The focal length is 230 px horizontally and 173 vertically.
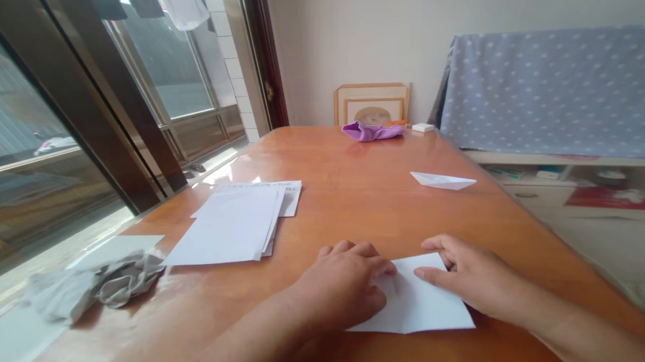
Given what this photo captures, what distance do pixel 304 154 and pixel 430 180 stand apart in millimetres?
453

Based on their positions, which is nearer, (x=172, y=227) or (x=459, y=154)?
(x=172, y=227)

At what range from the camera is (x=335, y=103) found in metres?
1.478

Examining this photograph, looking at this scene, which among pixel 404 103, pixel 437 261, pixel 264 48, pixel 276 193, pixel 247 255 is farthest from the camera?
pixel 404 103

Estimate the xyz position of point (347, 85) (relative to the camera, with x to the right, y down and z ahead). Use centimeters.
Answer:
(16.0, -81.3, 139.0)

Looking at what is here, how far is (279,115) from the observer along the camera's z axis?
1408 millimetres

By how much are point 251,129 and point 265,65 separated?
519mm

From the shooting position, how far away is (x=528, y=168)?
135.2 centimetres

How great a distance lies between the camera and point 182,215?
1.763ft

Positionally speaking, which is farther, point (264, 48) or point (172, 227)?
point (264, 48)

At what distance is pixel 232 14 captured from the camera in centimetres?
100.3

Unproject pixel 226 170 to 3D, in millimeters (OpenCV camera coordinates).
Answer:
(-1174, -177, 2882)

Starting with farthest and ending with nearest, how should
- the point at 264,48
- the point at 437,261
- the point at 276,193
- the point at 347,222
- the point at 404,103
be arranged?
1. the point at 404,103
2. the point at 264,48
3. the point at 276,193
4. the point at 347,222
5. the point at 437,261

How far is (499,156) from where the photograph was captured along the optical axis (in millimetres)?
1315

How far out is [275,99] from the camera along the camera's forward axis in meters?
1.316

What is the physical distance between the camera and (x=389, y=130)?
91.3 cm

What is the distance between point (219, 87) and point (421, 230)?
3469 millimetres

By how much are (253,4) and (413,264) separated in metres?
1.503

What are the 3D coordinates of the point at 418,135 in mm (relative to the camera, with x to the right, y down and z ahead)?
(426, -271, 982)

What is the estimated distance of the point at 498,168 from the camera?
141.9cm

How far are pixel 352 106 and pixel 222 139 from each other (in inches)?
102.87

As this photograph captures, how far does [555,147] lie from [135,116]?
196.9 cm

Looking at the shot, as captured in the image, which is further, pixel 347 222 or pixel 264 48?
pixel 264 48
